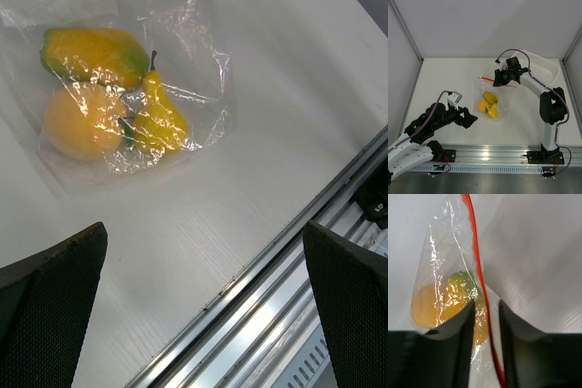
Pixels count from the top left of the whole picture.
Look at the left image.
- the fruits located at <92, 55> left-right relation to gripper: Left
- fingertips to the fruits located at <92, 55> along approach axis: 24 cm
